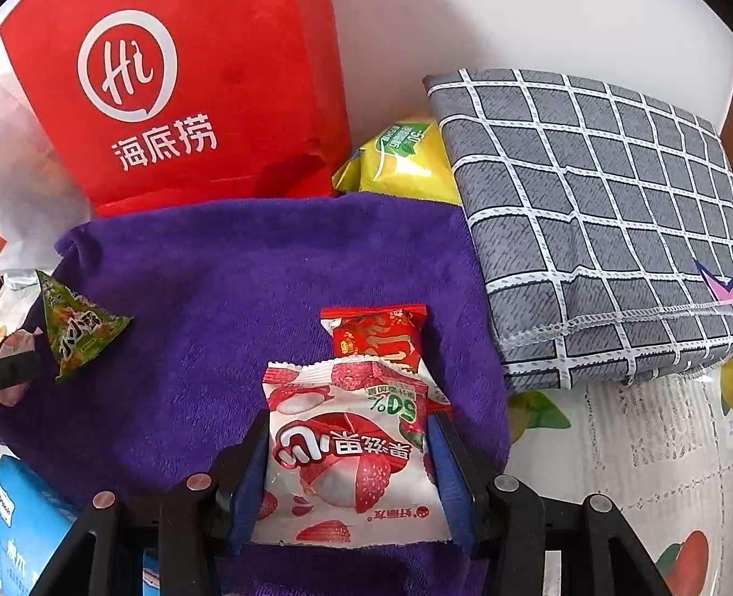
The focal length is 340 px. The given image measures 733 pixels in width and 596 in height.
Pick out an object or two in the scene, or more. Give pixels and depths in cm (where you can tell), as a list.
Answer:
- yellow snack bag (401,164): 20.8 cm
- towel (238,289): 20.5 cm
- folded grey checked cloth (591,207): 17.5 cm
- green packet (74,332): 15.5 cm
- blue pack (20,523)
- red snack packet (379,338): 15.1 cm

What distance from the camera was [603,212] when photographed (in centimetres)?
17.5

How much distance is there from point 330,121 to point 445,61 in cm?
12.4

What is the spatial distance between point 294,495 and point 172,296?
177 mm

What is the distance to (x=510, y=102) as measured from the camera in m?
0.196

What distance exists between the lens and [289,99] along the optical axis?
0.164 metres

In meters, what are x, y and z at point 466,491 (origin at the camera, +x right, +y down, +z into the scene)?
(0.026, 0.049, 0.073)

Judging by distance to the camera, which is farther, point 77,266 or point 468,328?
point 77,266

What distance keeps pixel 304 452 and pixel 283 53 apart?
186 mm

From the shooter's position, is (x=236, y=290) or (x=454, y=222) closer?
(x=454, y=222)

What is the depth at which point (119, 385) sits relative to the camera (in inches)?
6.57

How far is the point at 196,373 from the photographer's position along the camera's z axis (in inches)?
6.72

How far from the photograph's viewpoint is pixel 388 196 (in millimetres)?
199

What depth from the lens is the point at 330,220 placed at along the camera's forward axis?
20.5 centimetres

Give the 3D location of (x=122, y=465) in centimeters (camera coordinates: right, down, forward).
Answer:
(-13.9, 9.2, 13.6)

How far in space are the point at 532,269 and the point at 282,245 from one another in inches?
6.02

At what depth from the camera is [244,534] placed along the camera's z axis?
0.065m

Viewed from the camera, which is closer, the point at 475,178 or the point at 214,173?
the point at 475,178
